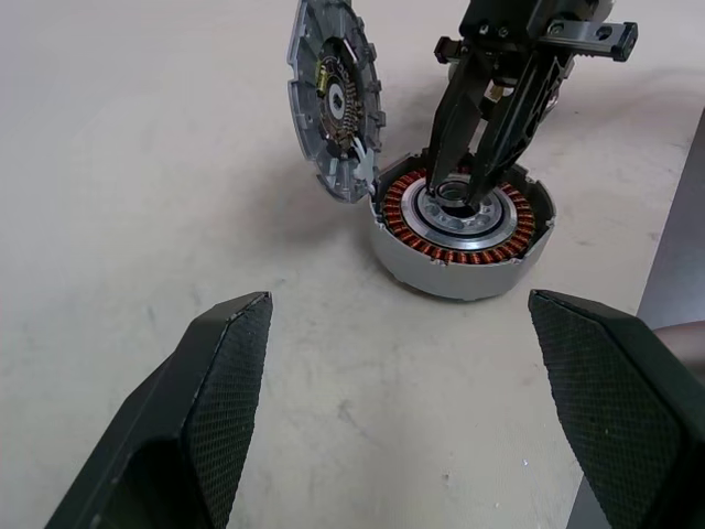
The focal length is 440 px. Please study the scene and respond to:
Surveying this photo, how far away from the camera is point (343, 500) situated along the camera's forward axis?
145 millimetres

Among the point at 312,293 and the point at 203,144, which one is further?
the point at 203,144

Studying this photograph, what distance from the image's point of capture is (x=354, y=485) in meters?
0.148

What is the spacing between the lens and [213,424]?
6.7 centimetres

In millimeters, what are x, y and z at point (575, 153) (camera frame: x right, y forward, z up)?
(141, 274, 74)

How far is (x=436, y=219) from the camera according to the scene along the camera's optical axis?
0.201m

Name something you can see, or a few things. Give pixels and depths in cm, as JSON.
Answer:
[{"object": "lid", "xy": [335, 98], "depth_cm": 17.2}]

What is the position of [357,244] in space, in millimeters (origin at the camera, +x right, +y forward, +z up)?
(2, 220, 13)

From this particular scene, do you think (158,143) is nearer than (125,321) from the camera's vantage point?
No

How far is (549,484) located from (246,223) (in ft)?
0.578

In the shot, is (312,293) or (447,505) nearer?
(447,505)

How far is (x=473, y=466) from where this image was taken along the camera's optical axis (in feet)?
0.499

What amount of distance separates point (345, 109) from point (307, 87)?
0.110 ft

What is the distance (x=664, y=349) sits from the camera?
67mm

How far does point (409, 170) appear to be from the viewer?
22.6 centimetres

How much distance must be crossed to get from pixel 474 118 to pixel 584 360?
16.5 centimetres

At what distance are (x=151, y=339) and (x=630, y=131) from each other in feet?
1.043

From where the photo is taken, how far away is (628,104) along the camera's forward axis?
0.313 metres
